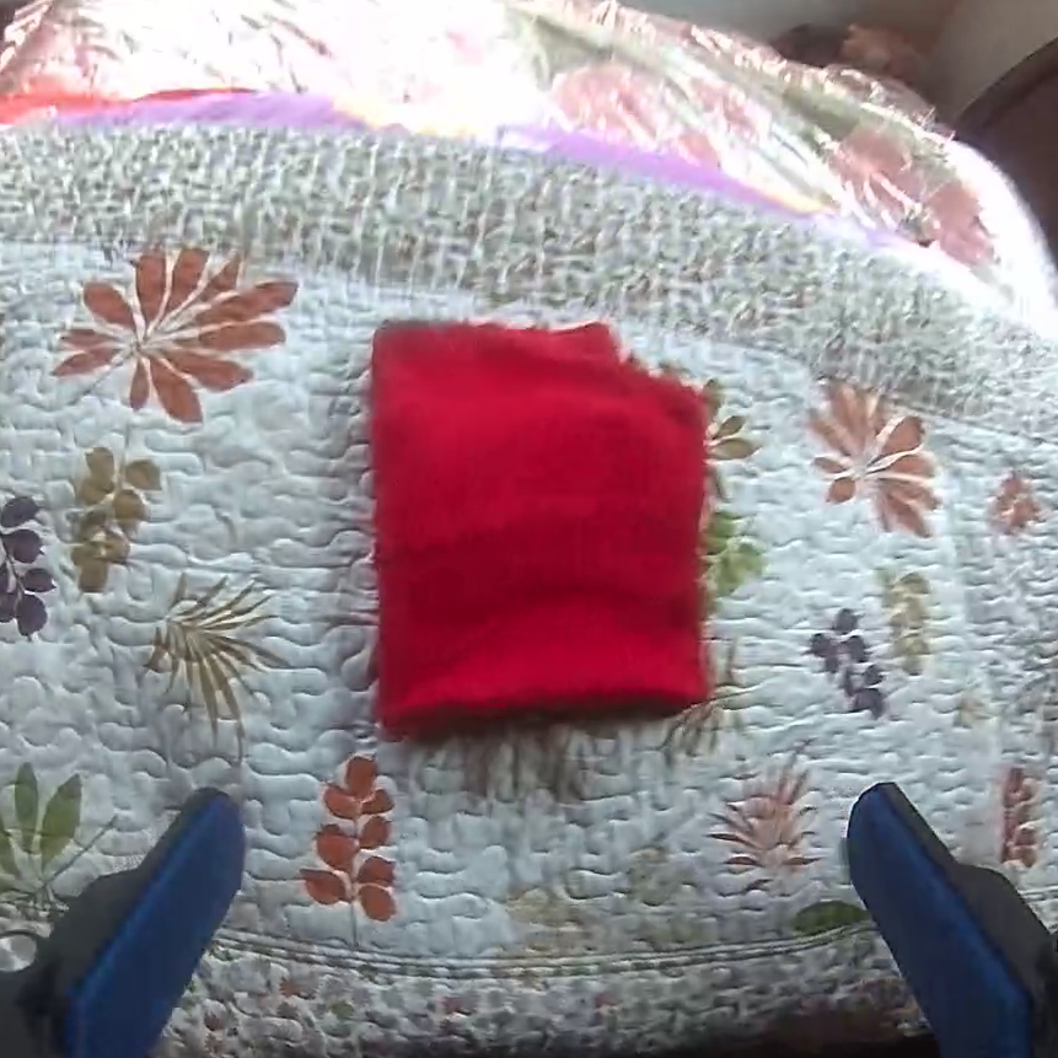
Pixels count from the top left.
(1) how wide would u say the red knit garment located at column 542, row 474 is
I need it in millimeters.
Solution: The red knit garment located at column 542, row 474: about 221 mm.
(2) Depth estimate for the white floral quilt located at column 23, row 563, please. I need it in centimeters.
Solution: About 39.7 cm from the camera.
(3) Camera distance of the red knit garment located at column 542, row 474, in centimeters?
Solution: 49.7 cm from the camera.
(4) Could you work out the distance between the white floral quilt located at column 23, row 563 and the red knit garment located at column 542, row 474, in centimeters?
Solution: Approximately 35.0 cm.
